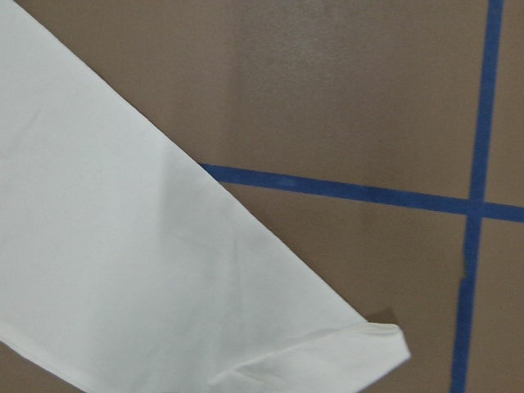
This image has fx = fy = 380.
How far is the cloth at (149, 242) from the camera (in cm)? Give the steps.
Real span ≈ 16.1 cm
Endpoints: (44, 367), (207, 174)
Span in the image = √((207 - 44)² + (367 - 174)²) = 253 px
Depth = focal length · real span / span in the image = 380 · 16.1 / 253 = 24.2 cm
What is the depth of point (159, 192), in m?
0.244
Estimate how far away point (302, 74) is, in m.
0.247
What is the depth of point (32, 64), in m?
0.250
